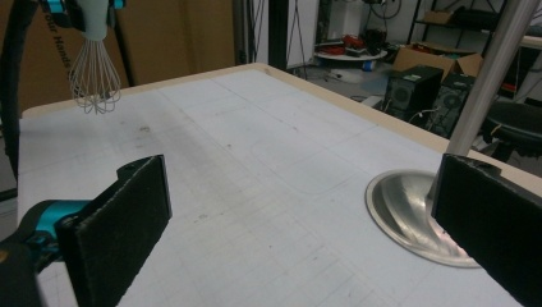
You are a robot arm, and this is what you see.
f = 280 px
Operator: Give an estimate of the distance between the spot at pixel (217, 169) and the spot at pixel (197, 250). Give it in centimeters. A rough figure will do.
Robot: 13
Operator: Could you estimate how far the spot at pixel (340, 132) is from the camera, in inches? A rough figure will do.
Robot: 18
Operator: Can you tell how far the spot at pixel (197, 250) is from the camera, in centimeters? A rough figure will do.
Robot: 27
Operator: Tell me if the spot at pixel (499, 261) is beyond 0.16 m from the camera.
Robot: No.
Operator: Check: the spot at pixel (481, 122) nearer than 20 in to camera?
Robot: Yes.
